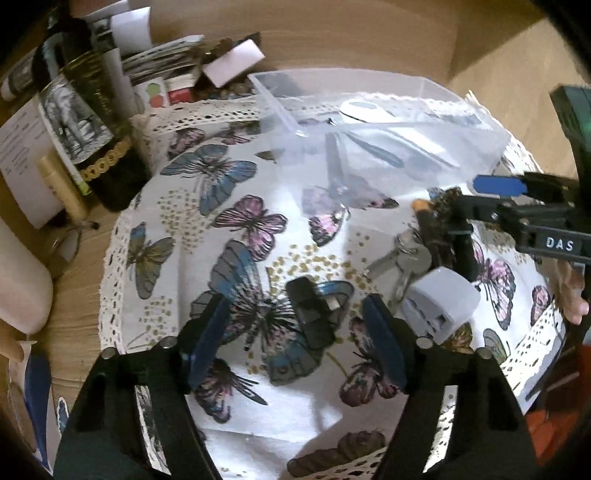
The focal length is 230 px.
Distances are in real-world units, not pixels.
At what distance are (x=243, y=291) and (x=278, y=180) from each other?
99 mm

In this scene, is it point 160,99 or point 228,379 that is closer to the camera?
point 228,379

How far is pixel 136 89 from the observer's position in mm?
151

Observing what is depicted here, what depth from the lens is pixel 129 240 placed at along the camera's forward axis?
0.153 meters

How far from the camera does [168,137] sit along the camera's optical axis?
21.0cm

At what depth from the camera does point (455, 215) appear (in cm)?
14.6

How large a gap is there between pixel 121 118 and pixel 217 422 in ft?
0.825

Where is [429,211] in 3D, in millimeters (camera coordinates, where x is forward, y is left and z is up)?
(158, -106, 22)

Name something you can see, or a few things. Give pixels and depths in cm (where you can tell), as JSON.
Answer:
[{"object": "white adapter", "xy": [443, 299], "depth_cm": 9.4}, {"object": "small black stick", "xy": [310, 314], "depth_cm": 12.4}, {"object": "dark wine bottle", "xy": [89, 122]}]

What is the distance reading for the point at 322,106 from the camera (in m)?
0.274

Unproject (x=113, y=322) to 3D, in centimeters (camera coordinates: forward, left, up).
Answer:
(11.1, 12.6, -5.8)

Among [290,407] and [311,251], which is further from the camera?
[311,251]

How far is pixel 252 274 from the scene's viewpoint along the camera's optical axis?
0.451ft

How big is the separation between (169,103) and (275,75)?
0.119 m

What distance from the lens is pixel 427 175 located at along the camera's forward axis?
0.166 meters

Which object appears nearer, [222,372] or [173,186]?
[222,372]

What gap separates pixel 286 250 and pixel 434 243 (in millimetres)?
105

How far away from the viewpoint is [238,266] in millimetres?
140
